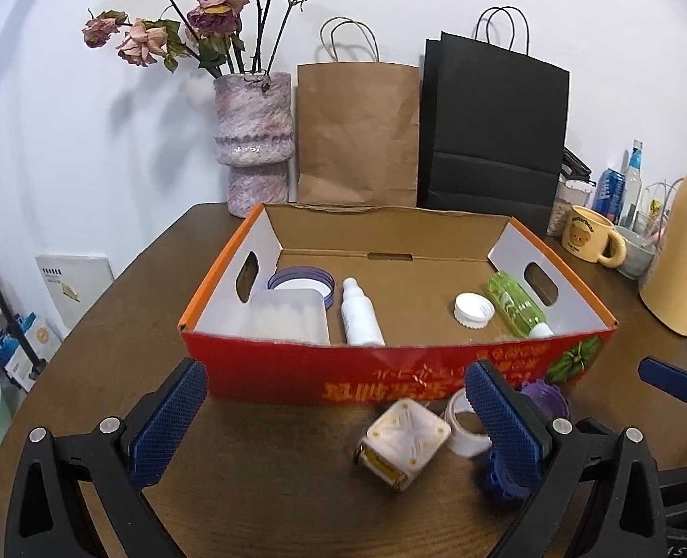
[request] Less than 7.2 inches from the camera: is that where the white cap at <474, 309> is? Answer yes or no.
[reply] No
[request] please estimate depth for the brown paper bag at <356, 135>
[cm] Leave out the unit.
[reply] 45.2
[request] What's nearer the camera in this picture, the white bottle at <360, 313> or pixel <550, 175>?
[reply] white bottle at <360, 313>
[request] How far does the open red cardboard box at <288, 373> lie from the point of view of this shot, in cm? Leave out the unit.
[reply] 17.6
